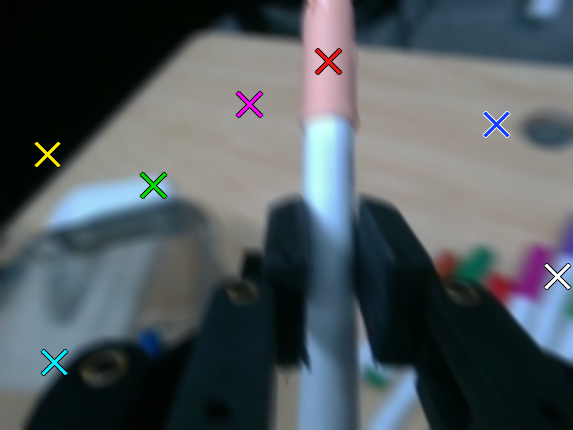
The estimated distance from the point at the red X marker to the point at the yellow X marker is 76.5 centimeters.
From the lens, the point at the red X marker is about 11.5 centimeters away.
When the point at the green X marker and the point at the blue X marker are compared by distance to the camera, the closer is the point at the blue X marker.
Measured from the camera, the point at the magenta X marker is 51.3 centimeters away.
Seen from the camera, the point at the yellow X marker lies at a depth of 72.5 centimeters.
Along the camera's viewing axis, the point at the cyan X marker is 37.2 centimeters out.
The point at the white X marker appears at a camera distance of 26.7 centimeters.
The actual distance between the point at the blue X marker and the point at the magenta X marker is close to 29.4 centimeters.
